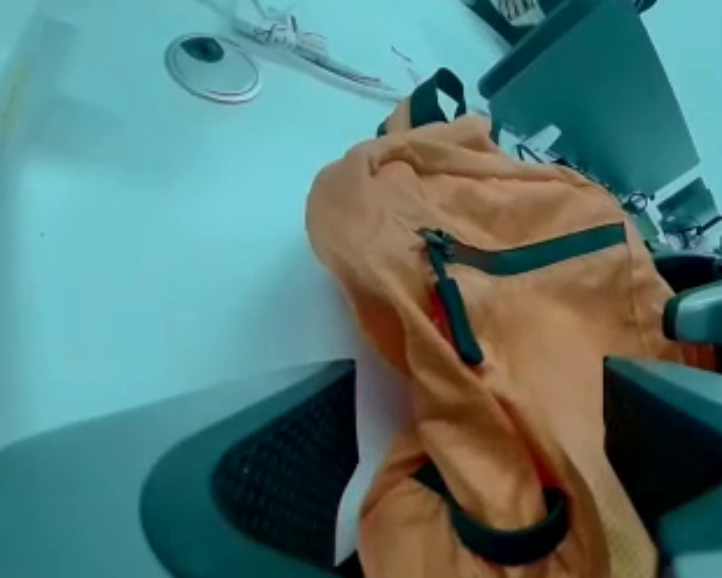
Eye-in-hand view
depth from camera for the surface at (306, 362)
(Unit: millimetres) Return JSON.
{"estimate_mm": 179}
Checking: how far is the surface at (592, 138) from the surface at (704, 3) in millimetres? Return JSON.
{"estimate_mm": 2345}
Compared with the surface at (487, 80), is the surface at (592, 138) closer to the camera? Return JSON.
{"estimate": false}
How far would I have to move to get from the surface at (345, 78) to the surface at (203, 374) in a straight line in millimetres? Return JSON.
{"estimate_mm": 254}
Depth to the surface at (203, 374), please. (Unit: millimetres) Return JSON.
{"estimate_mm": 155}
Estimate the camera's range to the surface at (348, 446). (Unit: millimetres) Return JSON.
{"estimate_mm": 102}
